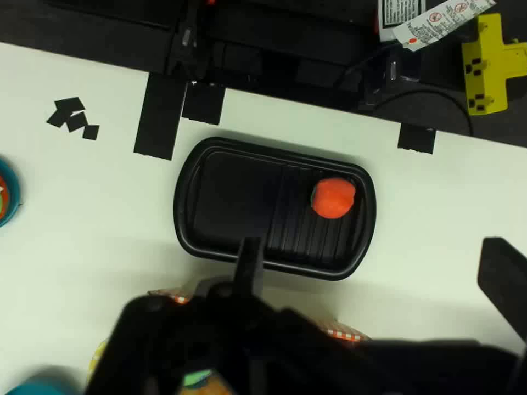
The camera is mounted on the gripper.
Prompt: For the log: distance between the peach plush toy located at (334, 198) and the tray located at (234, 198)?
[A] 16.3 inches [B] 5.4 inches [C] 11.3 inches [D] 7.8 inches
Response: B

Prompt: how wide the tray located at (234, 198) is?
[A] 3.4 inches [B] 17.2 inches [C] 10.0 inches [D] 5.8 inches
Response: D

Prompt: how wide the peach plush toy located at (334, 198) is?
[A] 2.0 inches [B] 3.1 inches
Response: A

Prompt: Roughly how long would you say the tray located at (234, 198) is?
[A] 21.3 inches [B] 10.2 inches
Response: B

